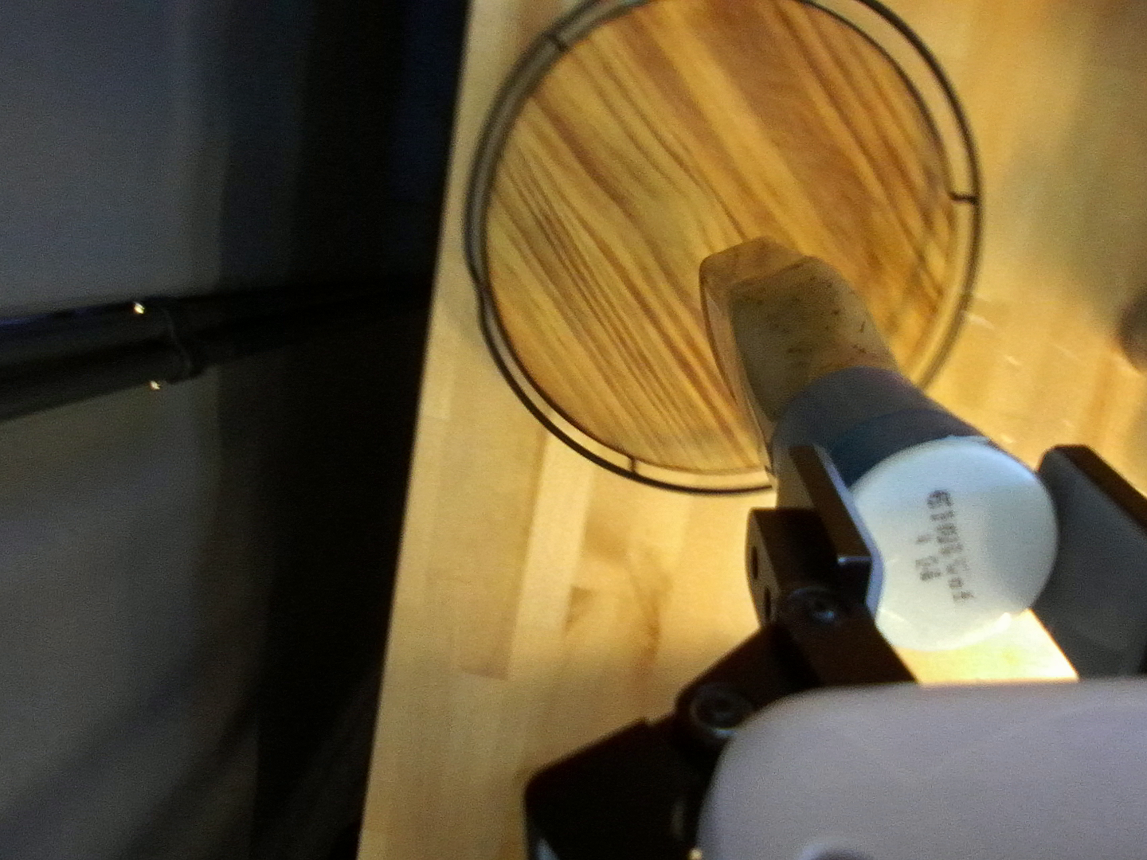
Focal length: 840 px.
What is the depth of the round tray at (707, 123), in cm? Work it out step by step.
Physical size ≈ 26.2 cm
Edge pixels: (466, 246), (976, 246)
Size in the image = 976 − 466 = 510 px
Depth = focal length × physical size / size in the image = 840 × 26.2 / 510 = 43.2 cm
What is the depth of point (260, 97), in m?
0.555
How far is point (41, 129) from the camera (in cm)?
37.6
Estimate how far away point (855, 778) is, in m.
0.073
